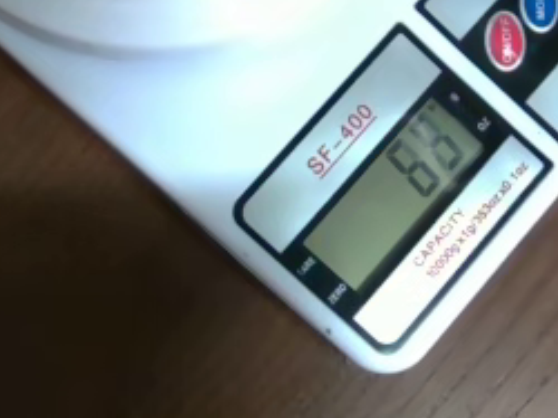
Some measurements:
Estimate the camera's range to the display. [millimetres] Reply in plain English. -> The image puts the display at a depth of 181 mm.
Width of the display please. [millimetres] Reply in plain English. -> The estimated width of the display is 18 mm.
how long the display is? [millimetres] Reply in plain English. -> Along its longest axis, the display measures 50 mm.
